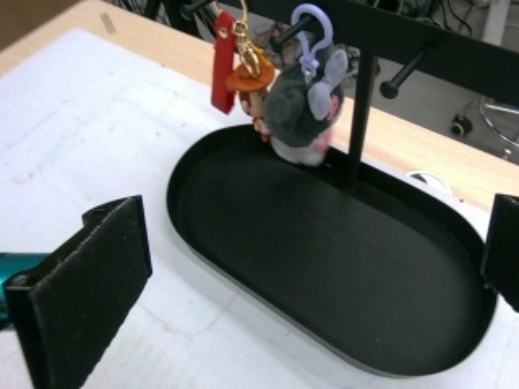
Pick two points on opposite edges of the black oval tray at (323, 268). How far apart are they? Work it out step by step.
Physical size ~ 29.6 cm
Edge pixels: (179, 163), (485, 330)
Size in pixels = sqrt((485 - 179)**2 + (330 - 163)**2) = 349 px
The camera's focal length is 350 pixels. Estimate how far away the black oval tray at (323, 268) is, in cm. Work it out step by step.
Distance from the camera = focal length * physical size / size in pixels = 350 * 29.6 / 349 = 29.7 cm
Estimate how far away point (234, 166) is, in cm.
37.1
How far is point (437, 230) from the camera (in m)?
0.314
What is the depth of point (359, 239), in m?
0.318
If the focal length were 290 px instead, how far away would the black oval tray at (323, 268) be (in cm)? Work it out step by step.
Distance from the camera = focal length * physical size / size in pixels = 290 * 29.6 / 349 = 24.6 cm
